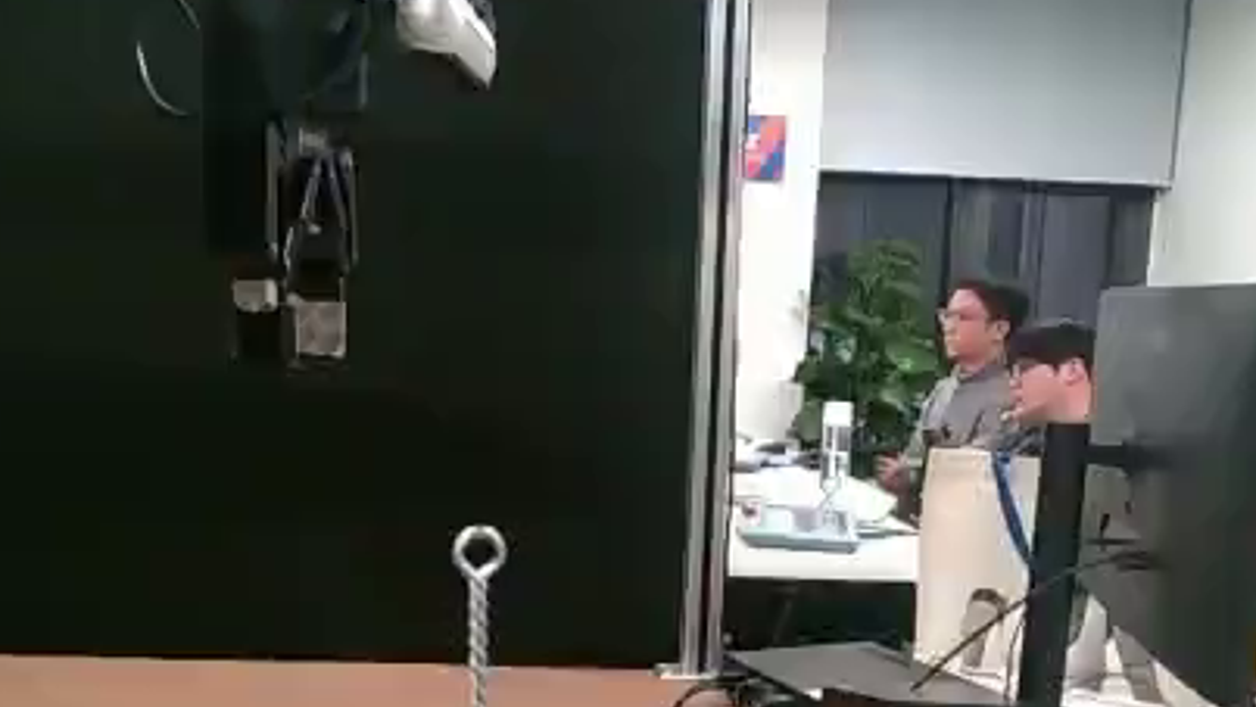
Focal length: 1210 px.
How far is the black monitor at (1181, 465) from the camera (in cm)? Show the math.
Real size ≈ 31.4 cm
Opposite edges: (1161, 662), (1201, 287)
Apparent size = √((1201 - 1161)² + (662 - 287)²) = 377 px
Depth = focal length × real size / apparent size = 1210 × 31.4 / 377 = 100.8 cm
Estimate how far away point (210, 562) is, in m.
1.343
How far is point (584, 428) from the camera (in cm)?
133.4
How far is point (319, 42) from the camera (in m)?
0.506
